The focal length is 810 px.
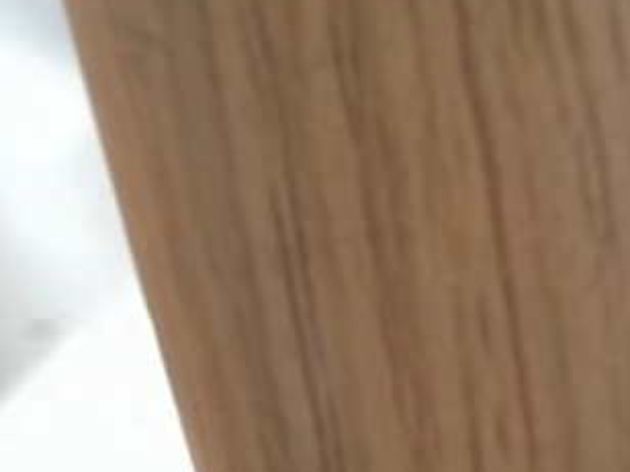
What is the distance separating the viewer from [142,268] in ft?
0.187

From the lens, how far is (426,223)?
5.2 cm

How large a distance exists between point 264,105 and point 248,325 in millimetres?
15

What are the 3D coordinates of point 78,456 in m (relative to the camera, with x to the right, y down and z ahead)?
(-0.055, 0.052, 0.192)

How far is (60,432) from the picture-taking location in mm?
190

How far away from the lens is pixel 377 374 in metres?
0.054

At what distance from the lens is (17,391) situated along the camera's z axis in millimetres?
183

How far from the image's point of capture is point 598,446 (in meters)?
0.052

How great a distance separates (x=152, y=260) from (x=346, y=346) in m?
0.014

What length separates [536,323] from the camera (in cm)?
5.2

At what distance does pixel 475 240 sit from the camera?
0.171 ft

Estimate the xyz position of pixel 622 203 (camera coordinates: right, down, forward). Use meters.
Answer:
(0.020, -0.002, 0.050)

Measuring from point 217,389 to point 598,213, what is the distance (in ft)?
0.093

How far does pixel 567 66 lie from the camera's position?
50 mm

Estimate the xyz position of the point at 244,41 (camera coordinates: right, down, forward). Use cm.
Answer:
(-0.4, -1.2, 5.4)
